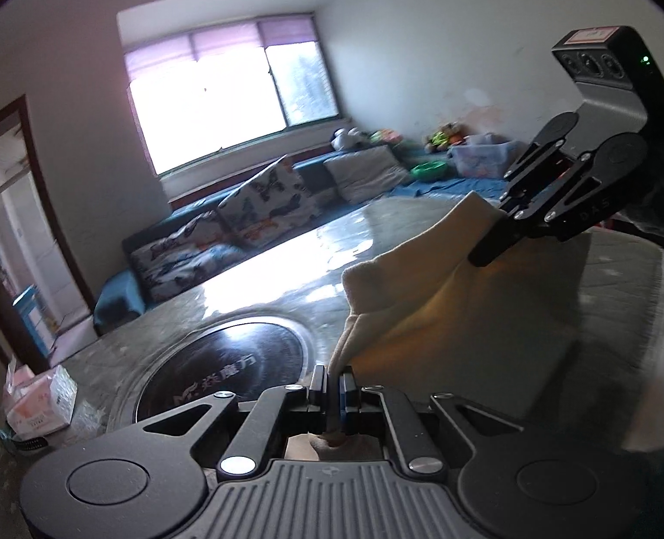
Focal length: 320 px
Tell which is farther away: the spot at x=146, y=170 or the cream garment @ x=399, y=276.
The spot at x=146, y=170
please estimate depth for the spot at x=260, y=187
185cm
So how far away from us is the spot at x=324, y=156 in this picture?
236cm
